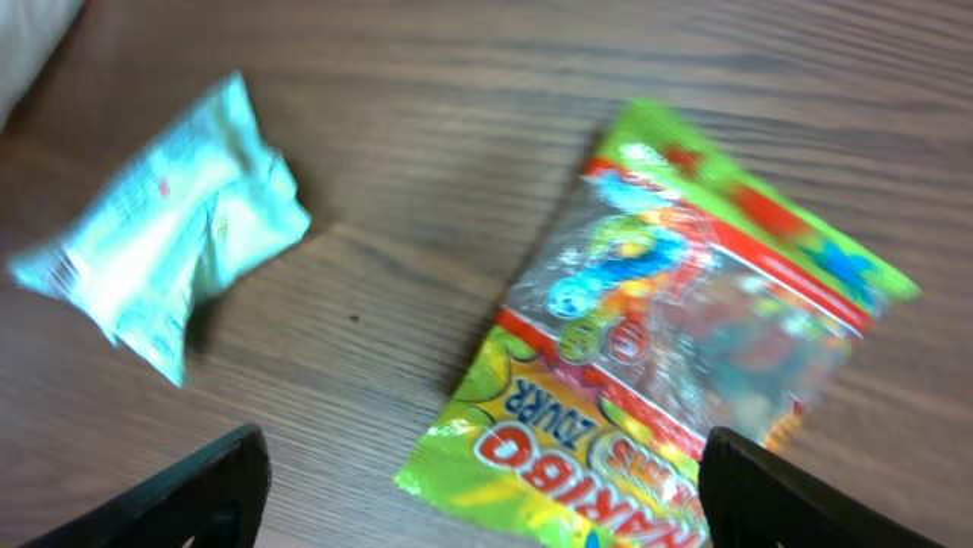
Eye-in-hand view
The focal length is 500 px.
Please say distance from gripper finger tip until the packet at (198, 213).
A: 16 centimeters
B: 9 centimeters
C: 5 centimeters
Answer:
A
